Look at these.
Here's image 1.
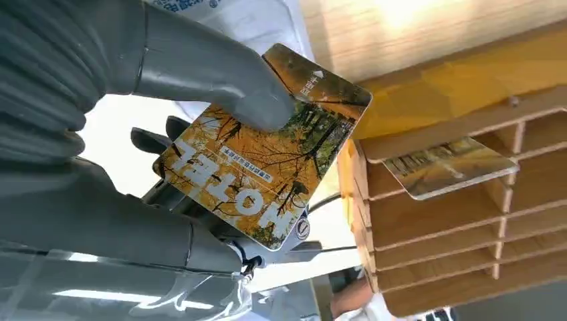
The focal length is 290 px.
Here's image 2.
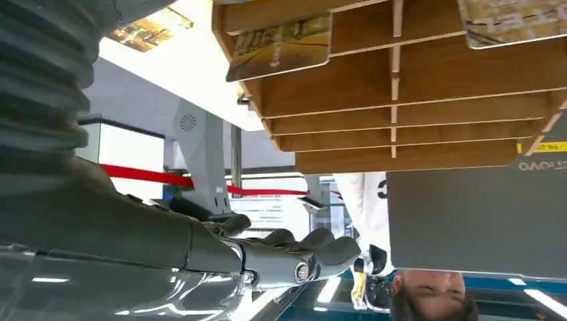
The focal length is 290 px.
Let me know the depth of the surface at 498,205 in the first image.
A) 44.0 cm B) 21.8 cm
B
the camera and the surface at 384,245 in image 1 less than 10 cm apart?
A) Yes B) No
B
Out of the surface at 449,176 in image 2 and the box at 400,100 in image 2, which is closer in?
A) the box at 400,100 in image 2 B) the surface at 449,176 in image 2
A
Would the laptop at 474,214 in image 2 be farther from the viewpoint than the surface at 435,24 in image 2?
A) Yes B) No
A
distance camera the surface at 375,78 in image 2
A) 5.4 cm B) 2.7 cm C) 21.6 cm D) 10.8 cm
C
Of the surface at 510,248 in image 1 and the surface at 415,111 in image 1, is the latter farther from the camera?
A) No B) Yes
A
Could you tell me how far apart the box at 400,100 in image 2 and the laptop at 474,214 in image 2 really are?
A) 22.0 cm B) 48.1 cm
A
